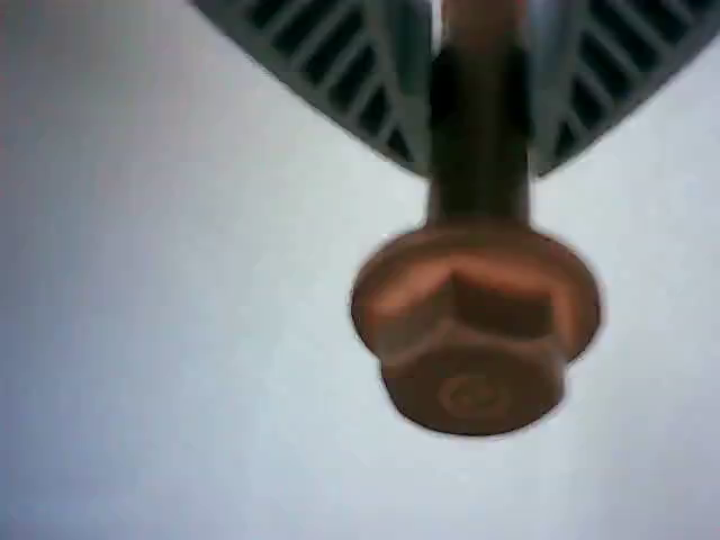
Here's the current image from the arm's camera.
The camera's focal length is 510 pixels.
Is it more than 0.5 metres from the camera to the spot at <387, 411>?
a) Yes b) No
b

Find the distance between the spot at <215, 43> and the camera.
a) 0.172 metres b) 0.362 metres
a

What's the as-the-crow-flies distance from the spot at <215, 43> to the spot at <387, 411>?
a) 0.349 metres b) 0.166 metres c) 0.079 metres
b

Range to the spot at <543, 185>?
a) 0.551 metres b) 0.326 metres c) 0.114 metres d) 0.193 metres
d

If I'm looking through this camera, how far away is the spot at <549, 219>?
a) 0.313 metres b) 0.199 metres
b

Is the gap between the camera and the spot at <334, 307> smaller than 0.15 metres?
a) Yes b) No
b

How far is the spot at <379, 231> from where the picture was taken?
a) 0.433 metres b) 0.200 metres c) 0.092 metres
b

